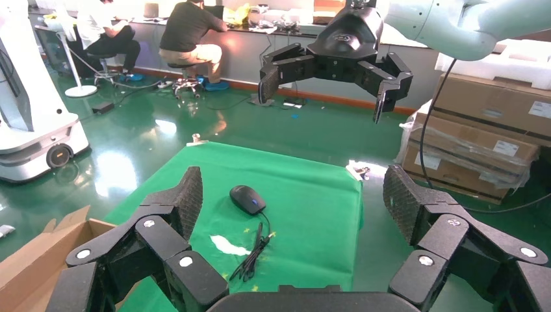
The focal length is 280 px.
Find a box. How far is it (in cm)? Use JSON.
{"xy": [503, 107], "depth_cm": 153.2}
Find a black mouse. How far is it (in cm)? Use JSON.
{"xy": [247, 199], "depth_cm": 71.9}
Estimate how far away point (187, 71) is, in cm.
343.8
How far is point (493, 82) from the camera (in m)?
1.540
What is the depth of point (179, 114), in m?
2.848
